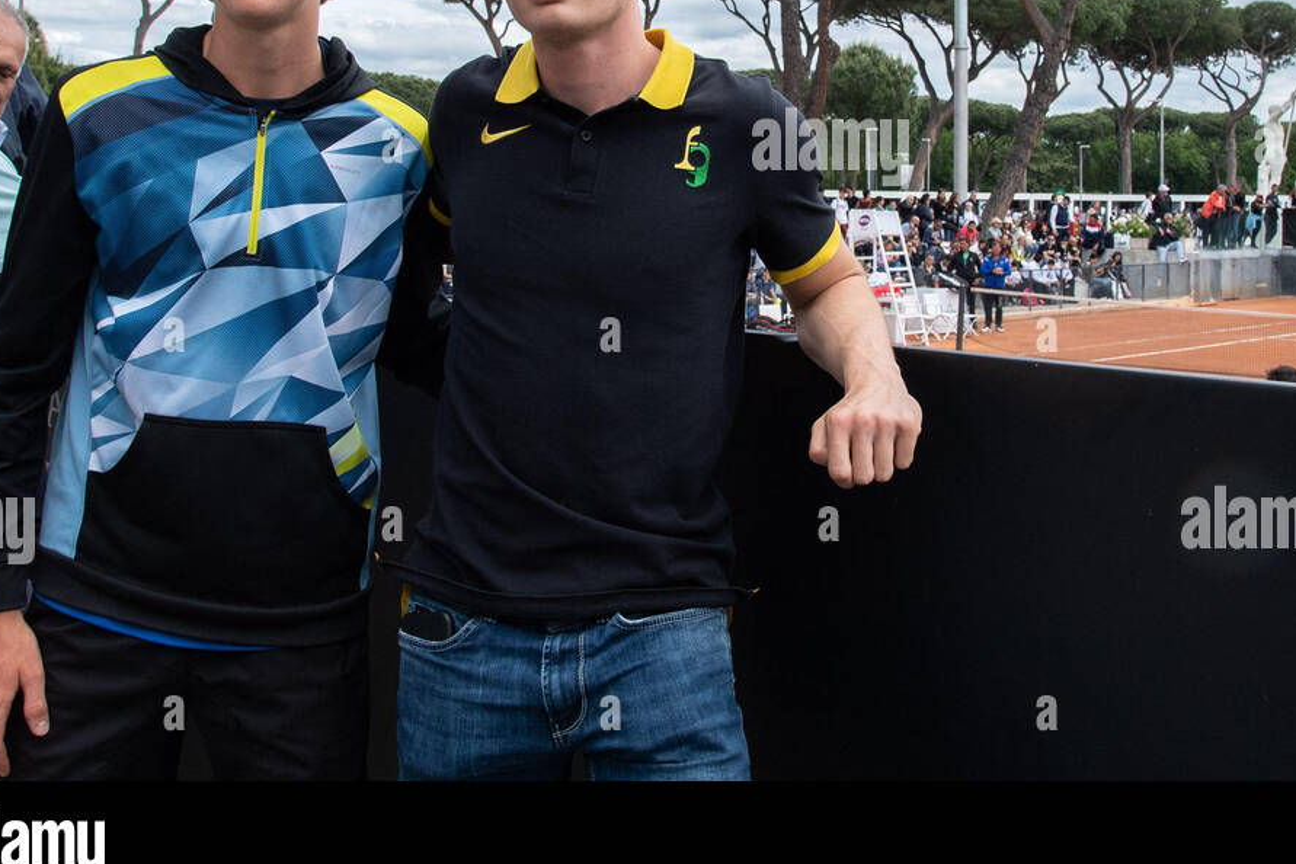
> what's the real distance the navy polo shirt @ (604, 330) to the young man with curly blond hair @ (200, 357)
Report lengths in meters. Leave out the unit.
0.43
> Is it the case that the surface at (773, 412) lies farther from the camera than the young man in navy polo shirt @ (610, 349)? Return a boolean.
true
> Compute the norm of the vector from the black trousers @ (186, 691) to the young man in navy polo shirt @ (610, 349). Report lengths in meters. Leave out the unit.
0.57
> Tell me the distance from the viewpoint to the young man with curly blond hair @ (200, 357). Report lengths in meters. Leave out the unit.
1.60
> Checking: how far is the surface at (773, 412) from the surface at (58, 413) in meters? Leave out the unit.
0.77
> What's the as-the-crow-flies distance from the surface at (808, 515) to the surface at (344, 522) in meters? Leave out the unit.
0.52
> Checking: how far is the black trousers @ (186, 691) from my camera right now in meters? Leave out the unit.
1.60
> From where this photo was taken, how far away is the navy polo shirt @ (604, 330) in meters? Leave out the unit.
1.51
